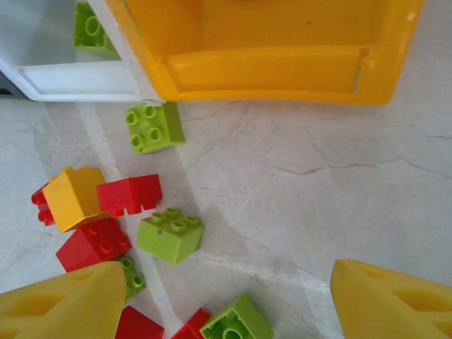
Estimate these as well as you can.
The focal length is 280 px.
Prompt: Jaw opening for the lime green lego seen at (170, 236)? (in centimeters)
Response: 4.4 cm

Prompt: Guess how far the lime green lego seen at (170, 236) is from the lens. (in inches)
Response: 6.7 in

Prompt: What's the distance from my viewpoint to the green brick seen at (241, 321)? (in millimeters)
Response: 170 mm

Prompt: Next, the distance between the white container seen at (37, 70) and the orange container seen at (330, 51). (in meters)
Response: 0.186 m

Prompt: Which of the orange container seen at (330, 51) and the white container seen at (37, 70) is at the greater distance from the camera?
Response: The white container

